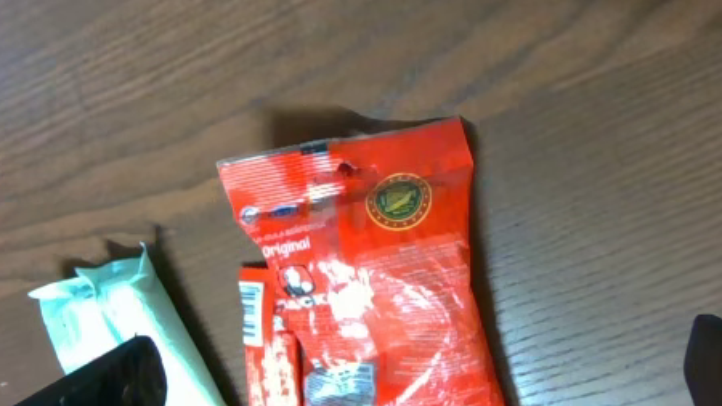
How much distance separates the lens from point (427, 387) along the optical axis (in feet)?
0.760

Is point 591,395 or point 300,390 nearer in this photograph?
point 591,395

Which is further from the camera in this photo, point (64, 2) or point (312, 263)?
point (64, 2)

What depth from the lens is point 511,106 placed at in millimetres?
233

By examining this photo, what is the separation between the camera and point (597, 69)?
0.718 feet

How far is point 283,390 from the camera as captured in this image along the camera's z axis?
11.06 inches

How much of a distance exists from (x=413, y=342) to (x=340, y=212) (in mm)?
65

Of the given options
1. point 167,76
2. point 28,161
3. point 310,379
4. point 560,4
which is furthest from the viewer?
point 28,161

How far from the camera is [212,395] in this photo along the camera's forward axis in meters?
0.291

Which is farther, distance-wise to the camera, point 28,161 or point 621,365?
point 28,161

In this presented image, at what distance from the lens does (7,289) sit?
0.347 metres

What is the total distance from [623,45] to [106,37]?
270 mm

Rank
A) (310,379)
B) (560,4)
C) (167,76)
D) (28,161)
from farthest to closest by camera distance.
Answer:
1. (28,161)
2. (167,76)
3. (310,379)
4. (560,4)

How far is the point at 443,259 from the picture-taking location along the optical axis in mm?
220

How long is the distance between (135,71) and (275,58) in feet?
0.279

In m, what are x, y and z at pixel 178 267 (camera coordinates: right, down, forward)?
(-0.101, 0.036, 0.304)

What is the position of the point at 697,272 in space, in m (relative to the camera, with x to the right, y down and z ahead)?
(0.148, 0.031, 0.216)

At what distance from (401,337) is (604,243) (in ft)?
0.330

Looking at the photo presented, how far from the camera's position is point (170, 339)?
288mm

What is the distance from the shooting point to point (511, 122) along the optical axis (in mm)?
234

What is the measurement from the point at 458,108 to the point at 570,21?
6.3cm

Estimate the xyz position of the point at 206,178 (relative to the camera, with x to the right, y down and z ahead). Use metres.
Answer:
(-0.083, -0.013, 0.291)

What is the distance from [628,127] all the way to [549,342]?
106 mm
